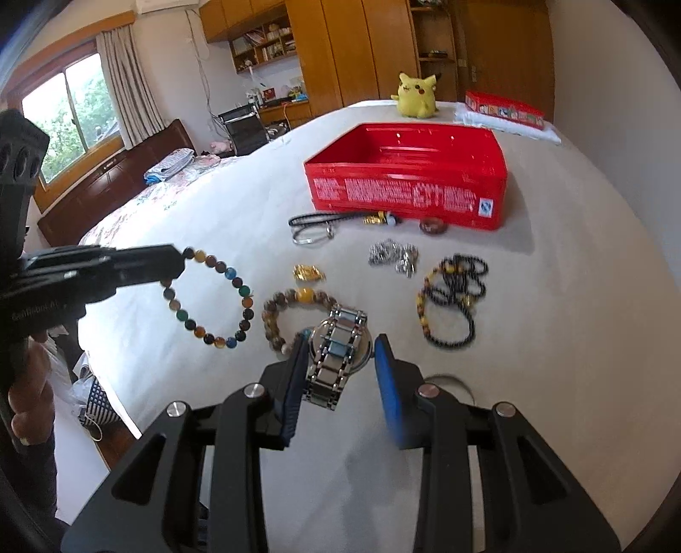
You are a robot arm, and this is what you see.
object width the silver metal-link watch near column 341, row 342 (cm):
2.4
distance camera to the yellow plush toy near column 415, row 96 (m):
0.629
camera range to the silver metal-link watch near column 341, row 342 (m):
0.110
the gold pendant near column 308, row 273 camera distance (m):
0.250
